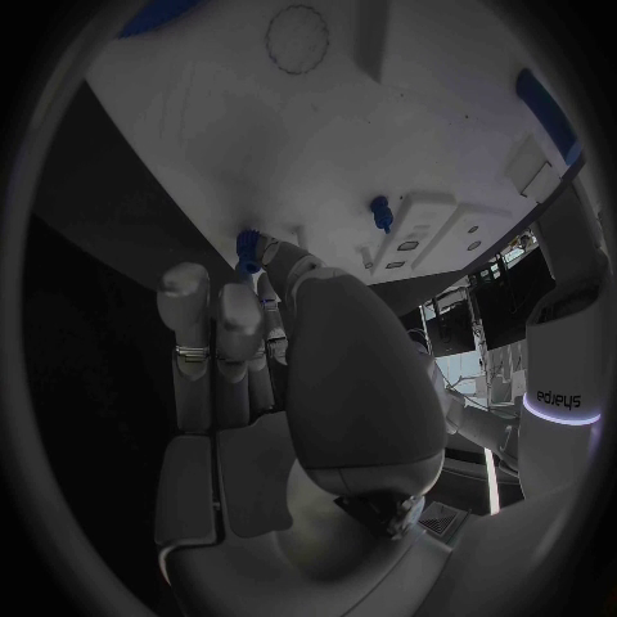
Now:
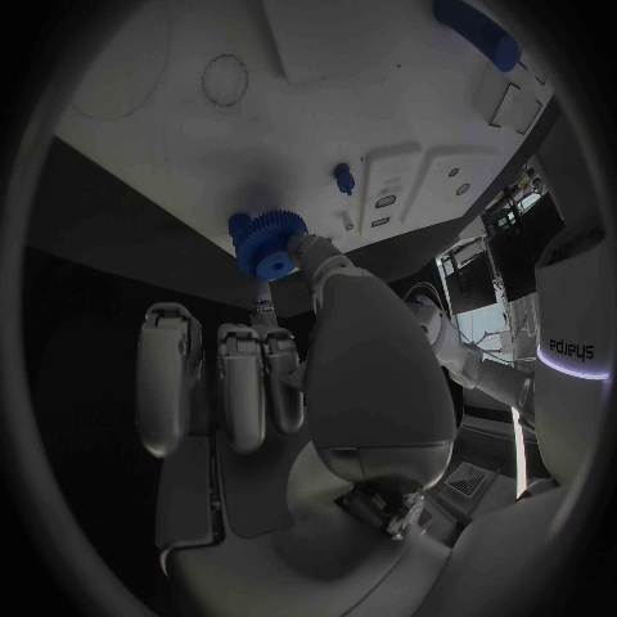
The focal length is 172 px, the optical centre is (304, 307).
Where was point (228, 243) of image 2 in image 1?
[230, 249]
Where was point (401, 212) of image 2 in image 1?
[415, 258]
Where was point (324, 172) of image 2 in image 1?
[362, 201]
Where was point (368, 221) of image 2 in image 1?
[385, 262]
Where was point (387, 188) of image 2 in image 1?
[415, 233]
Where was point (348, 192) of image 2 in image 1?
[386, 229]
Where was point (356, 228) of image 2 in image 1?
[372, 267]
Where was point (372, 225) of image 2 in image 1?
[387, 266]
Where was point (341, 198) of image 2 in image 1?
[368, 233]
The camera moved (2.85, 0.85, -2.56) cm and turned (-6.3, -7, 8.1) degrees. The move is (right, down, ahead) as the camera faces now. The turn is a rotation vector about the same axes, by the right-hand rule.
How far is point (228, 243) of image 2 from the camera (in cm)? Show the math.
Same point in image 1: (230, 249)
Lens distortion: too large to triangulate
Estimated depth ~ 17.2 cm
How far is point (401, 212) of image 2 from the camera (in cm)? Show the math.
Same point in image 1: (415, 258)
Lens distortion: too large to triangulate
Estimated depth ~ 19.7 cm
